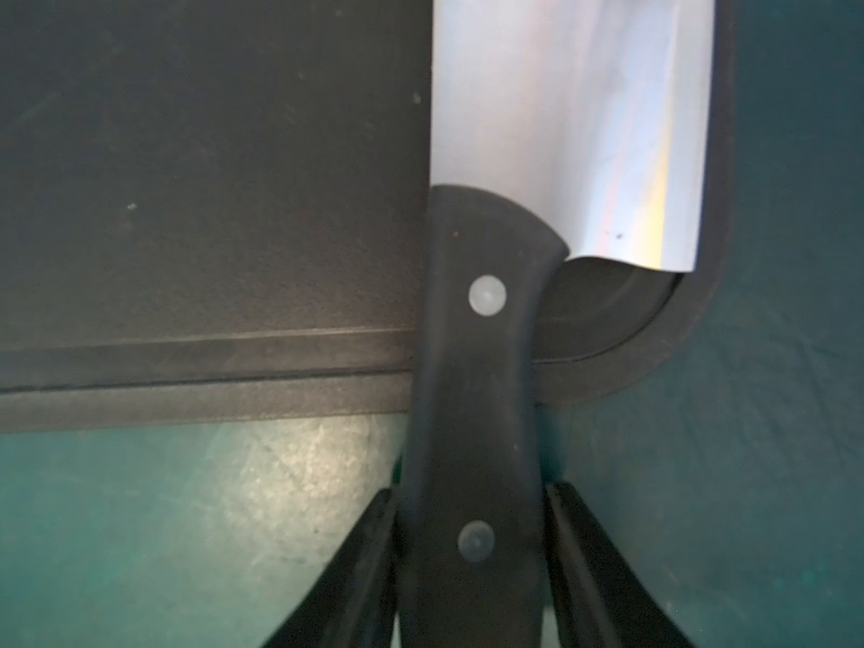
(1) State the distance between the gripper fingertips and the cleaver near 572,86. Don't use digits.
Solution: one hundred four millimetres
